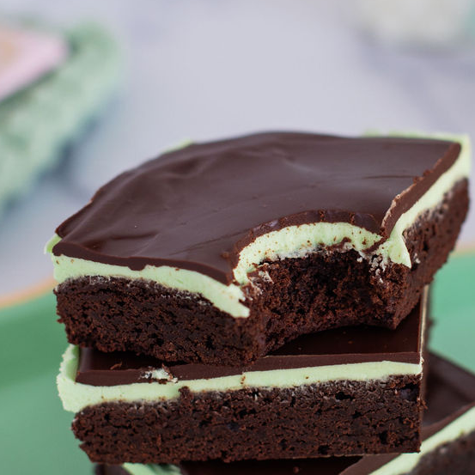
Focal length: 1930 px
How far from the top brownie located at [258, 243] is the point at [92, 224]? Measure in millimetres. -> 31mm
what's the real distance the stack of brownie located at [270, 351] to the middle brownie located at [254, 398]
Measure in millimetres. -> 9mm
please estimate depth for the point at [92, 224]
Measure in millimetres. -> 337mm
Tell me the distance from the viewpoint to the top brownie located at [258, 243]. Measure in millimetres. -> 329mm
At what distance from the camera does the middle brownie located at [254, 398] appear? Measure in millimetres. -> 338mm
How far into the scene is the stack of brownie located at [270, 351], counting from the camera? Measure in millimetres. -> 337mm
